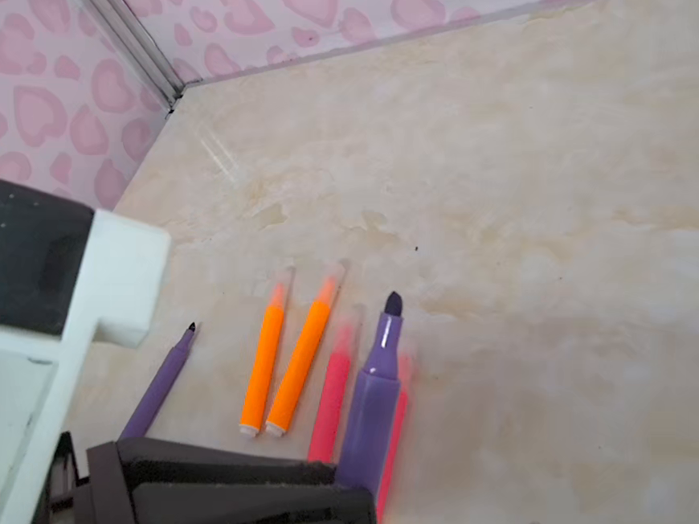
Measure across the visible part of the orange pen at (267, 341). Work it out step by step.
Real size: about 13.5 cm
Edge pixels: (249, 434), (282, 270)
Size in the image = sqrt((282 - 249)^2 + (434 - 270)^2) = 167 px
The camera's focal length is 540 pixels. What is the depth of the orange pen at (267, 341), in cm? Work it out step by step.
Depth = focal length * real size / size in the image = 540 * 13.5 / 167 = 43.7 cm
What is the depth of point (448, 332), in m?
0.36
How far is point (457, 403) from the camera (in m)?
0.33
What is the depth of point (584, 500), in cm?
27.2
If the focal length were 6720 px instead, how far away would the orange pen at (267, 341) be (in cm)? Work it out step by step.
Depth = focal length * real size / size in the image = 6720 * 13.5 / 167 = 543.2 cm
